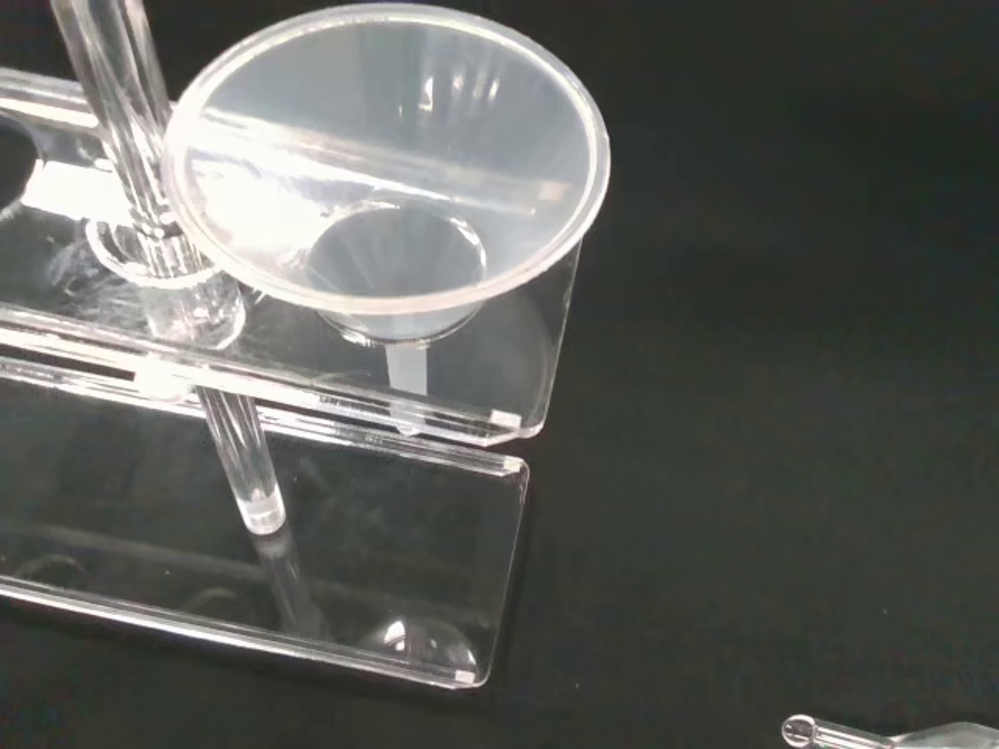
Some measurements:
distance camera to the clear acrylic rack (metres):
0.395
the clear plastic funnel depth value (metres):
0.235
